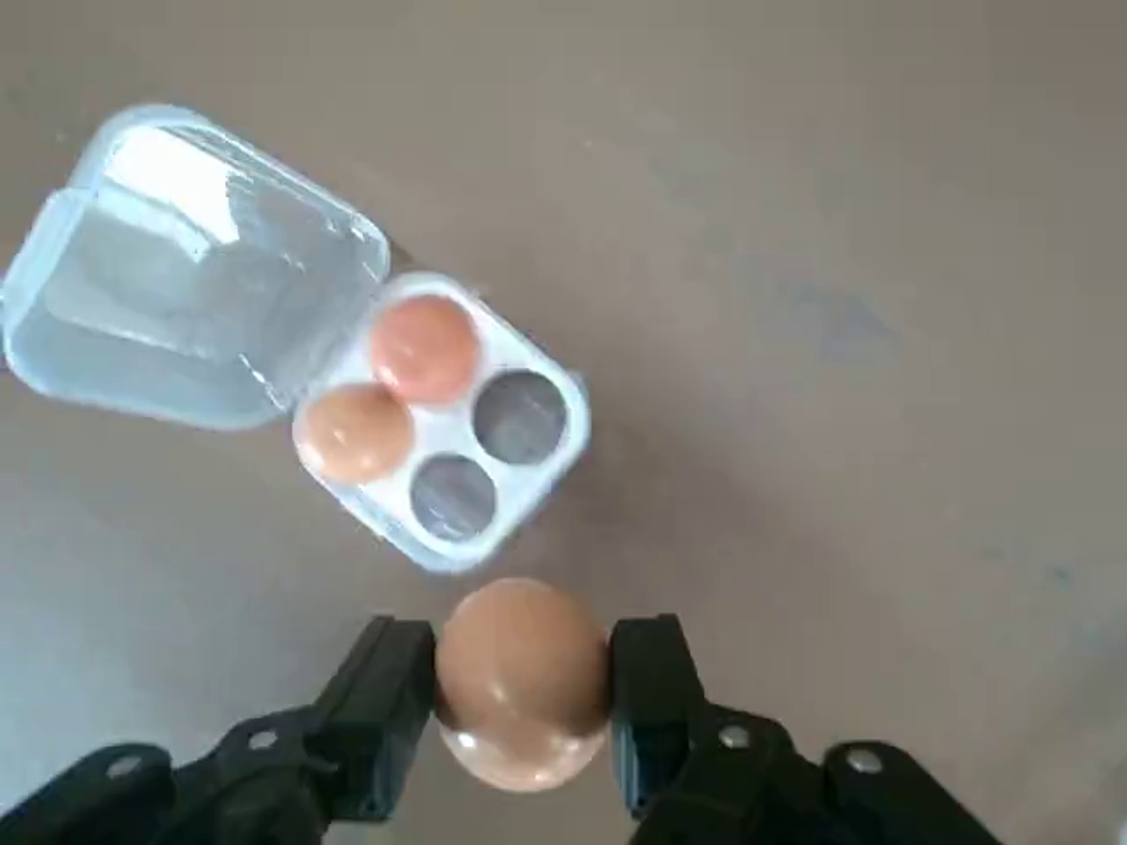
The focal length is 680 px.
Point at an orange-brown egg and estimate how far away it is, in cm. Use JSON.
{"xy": [354, 432], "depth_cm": 26.1}
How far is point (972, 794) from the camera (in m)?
0.320
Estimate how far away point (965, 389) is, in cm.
28.9
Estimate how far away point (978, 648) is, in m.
0.308
